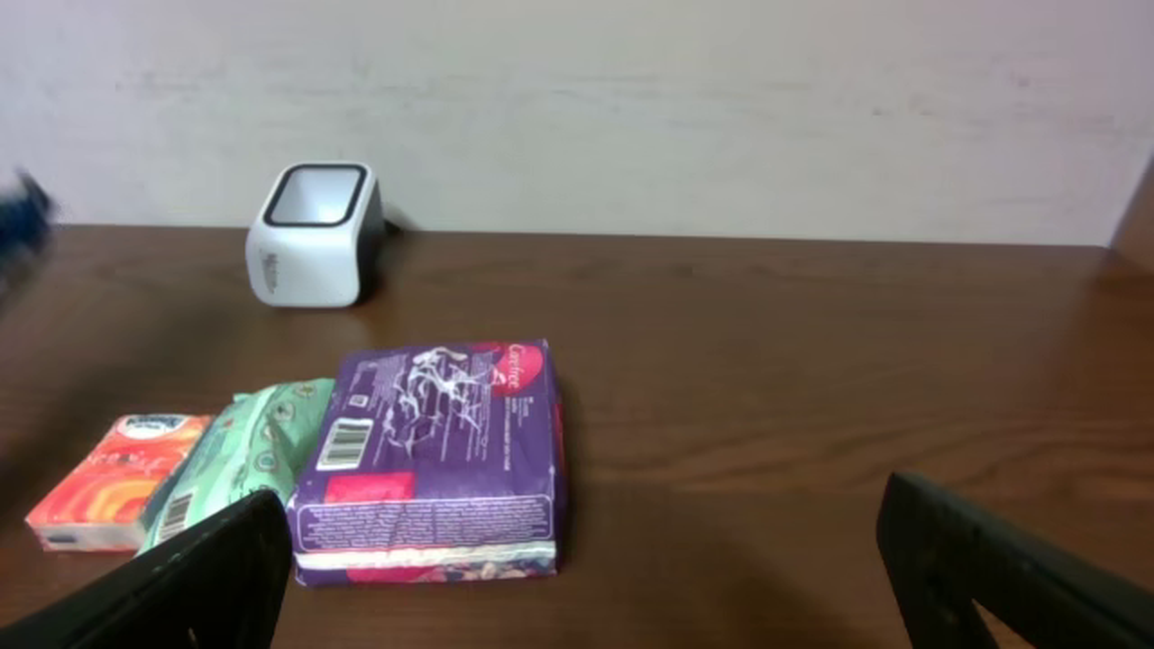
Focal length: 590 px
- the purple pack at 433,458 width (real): 11cm
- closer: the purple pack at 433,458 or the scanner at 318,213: the purple pack
